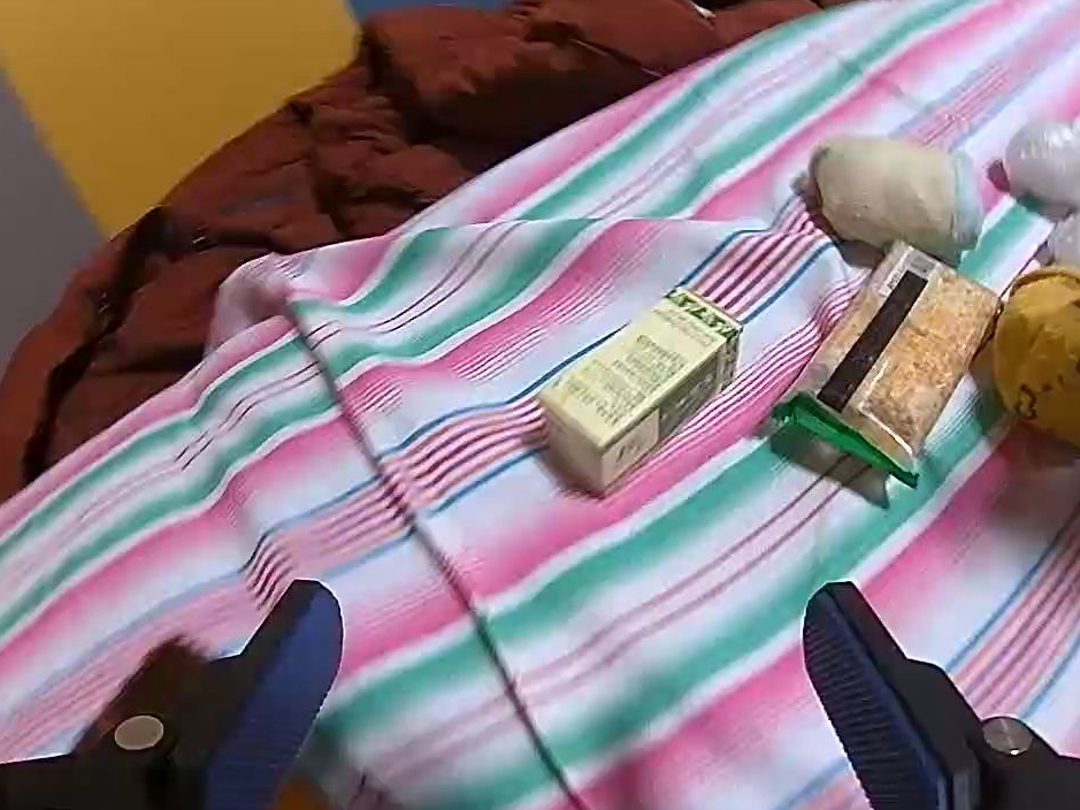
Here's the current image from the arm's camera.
Q1. From the viewpoint of someone looking back toward the camera, is the yellow rolled sock at 1069,357 on their left or right?
A1. left

Q2. Suppose the green clip gets flicked horizontally so it leaves the picture as soon as possible. Does it go left or right?
A2. right

Q3. Measuring sideways from the green clip, which edge of the frame, left or right, could a ruler reach only in the longest distance?
A3. left

